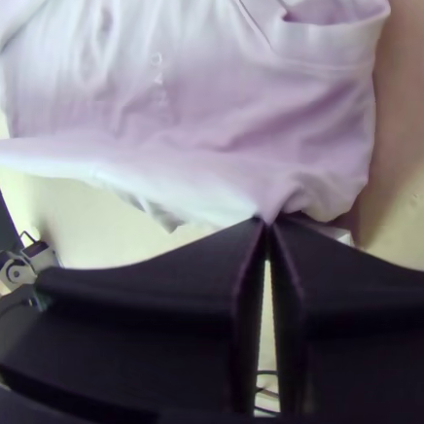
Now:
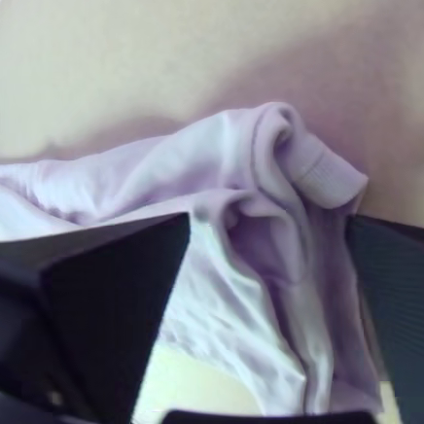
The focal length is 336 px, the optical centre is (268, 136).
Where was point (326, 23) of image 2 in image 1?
out of view
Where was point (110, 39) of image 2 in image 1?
out of view
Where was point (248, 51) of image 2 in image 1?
out of view
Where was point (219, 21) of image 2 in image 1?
out of view
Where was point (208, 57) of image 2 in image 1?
out of view
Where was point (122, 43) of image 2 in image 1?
out of view
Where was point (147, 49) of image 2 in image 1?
out of view
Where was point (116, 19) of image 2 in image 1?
out of view
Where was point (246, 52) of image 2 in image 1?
out of view
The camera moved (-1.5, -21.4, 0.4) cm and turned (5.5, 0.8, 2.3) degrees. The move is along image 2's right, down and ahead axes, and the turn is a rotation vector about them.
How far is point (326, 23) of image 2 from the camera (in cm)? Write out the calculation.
Match in image 1: out of view, so can't triangulate
Depth by eye ≈ 12.0 cm
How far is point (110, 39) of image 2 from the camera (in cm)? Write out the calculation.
Match in image 1: out of view, so can't triangulate
Depth by eye ≈ 17.6 cm
